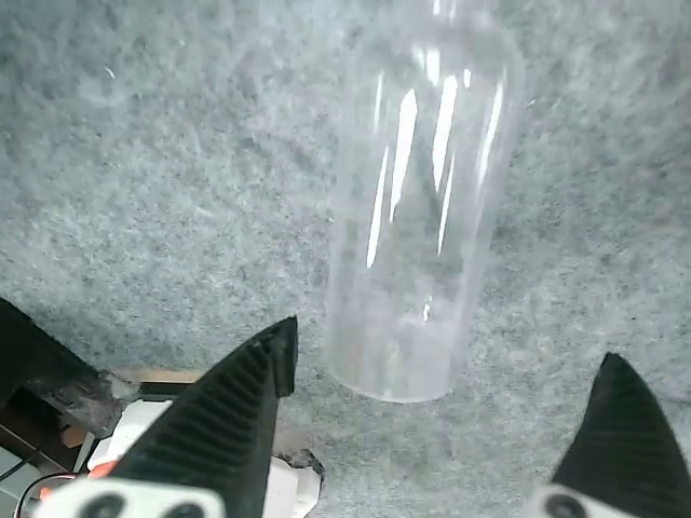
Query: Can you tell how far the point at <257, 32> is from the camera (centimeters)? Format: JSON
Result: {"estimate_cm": 13}
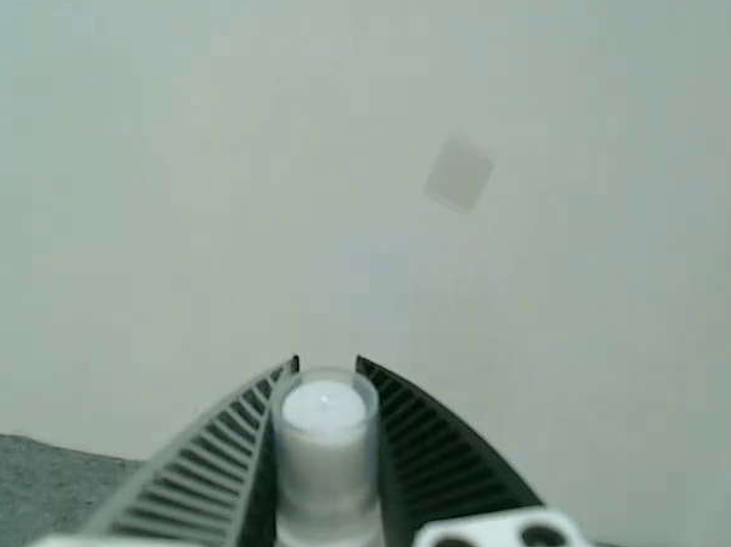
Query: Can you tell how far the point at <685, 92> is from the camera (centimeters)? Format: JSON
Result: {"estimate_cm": 53}
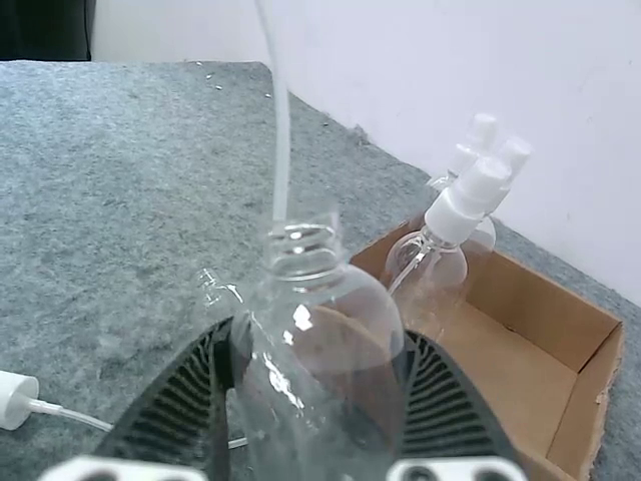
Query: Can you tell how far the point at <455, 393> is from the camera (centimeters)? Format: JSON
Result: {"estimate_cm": 9}
